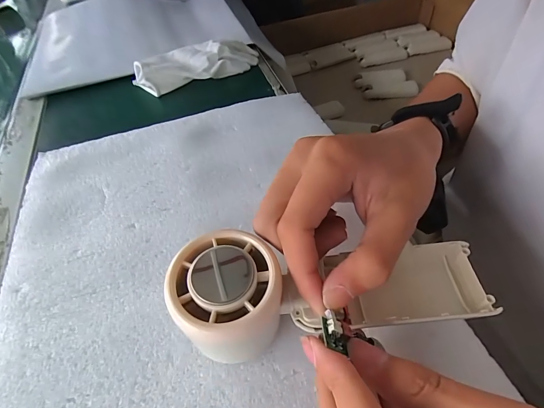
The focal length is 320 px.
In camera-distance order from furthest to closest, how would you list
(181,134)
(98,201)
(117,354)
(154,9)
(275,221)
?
(154,9) → (181,134) → (98,201) → (117,354) → (275,221)

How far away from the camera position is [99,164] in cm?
30.0

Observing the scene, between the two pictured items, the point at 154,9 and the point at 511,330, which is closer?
the point at 511,330

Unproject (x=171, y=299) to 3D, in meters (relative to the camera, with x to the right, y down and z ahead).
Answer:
(-0.046, 0.043, 0.145)

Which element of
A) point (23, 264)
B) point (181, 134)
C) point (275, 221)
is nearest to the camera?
point (275, 221)

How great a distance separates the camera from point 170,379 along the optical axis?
17.3 cm

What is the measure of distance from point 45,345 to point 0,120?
36.6 centimetres

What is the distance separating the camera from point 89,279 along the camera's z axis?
21.6 centimetres

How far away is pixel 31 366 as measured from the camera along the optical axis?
0.598ft

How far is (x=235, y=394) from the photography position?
0.549 feet

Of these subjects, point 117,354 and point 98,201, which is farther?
point 98,201

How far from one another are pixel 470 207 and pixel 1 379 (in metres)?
0.363

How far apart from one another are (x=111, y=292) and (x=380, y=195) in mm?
177

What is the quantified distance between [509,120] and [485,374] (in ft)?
0.565

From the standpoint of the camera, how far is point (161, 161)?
292 mm

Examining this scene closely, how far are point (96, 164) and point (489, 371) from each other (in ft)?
1.094

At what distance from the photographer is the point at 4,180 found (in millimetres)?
331

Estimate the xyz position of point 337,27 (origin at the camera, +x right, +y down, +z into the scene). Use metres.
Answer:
(0.156, -0.420, 0.759)

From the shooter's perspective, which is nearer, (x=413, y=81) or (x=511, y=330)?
(x=511, y=330)

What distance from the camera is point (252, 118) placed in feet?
1.085

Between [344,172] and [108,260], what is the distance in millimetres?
175

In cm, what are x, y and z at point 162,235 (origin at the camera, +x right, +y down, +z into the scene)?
(-8.1, 2.3, 23.5)

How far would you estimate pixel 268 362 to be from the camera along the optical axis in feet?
0.581
